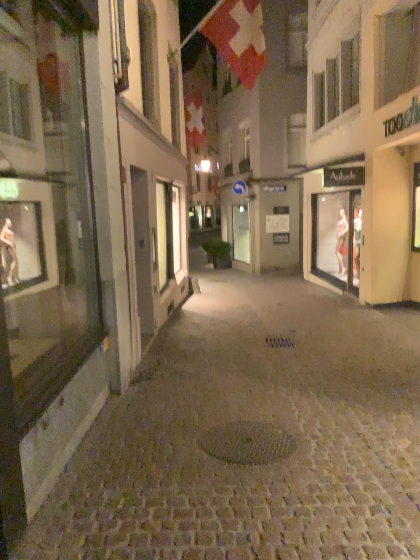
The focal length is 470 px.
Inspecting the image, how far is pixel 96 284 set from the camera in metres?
4.28

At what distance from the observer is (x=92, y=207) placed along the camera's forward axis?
13.6 ft

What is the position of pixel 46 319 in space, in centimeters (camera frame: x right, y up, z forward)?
(-147, -41, 420)

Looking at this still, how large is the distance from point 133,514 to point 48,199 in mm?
2259

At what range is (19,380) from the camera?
274cm

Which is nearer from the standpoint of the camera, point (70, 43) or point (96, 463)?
point (96, 463)

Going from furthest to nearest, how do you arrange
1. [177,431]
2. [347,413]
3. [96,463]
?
[347,413] > [177,431] > [96,463]

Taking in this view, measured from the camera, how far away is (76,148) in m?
3.97

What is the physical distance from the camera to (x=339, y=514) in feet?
8.16

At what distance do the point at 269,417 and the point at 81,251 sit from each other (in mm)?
2141

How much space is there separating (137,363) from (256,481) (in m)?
2.37

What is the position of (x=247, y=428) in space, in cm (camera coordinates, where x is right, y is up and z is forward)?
(29, -118, 358)

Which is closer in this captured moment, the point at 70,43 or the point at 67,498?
the point at 67,498

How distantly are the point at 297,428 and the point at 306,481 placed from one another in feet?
2.51

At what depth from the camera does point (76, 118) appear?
3955 millimetres

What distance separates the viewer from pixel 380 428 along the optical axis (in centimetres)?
355

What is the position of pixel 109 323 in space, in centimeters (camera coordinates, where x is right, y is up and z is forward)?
(-94, -47, 441)

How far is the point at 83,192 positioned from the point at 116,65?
138 cm

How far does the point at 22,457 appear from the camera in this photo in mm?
2561

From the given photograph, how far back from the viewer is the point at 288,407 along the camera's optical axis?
4016 millimetres

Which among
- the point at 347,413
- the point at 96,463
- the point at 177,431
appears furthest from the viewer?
the point at 347,413

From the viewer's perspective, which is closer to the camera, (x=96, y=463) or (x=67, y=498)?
(x=67, y=498)

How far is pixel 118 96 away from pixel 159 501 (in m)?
3.61
